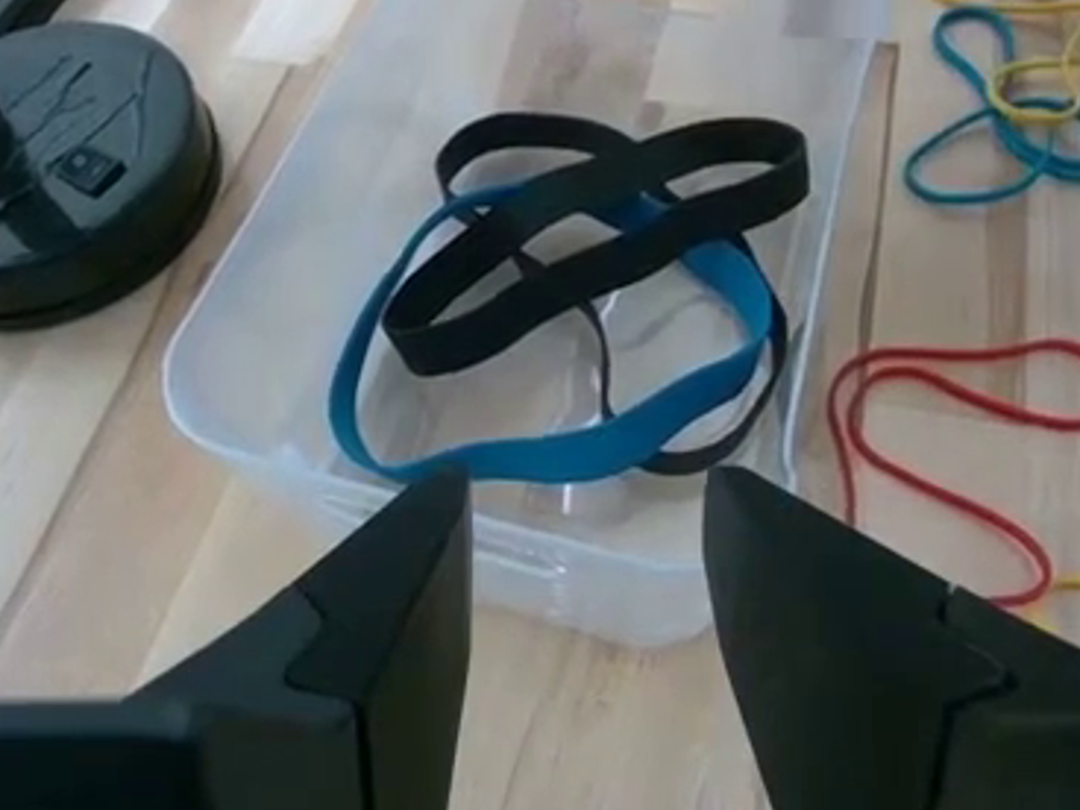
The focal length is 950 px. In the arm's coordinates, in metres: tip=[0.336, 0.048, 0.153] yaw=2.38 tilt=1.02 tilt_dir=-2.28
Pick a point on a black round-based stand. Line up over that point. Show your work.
Black round-based stand: at (30, 218)
Spot straight below the gripper: (606, 805)
Offset right in the image ≈ -0.178 m
Offset up in the image ≈ 0.173 m
Image right, in the arm's axes = (cos(yaw), sin(yaw)) = (cos(2.38), sin(2.38)) = (-0.724, 0.690)
Image up, in the arm's axes = (-sin(yaw), cos(yaw)) = (-0.690, -0.724)
Move = offset right × image right + offset up × image up = -0.178 × (-0.724, 0.690) + 0.173 × (-0.690, -0.724) = (0.010, -0.248) m
Goal = tip + move = (0.336, 0.048) + (0.010, -0.248) = (0.346, -0.200) m
Length of the move = √(0.010² + (-0.248)²) = 0.248 m
Lined up before the move (within 0.02 m)? 0.248 ≥ 0.02, so no
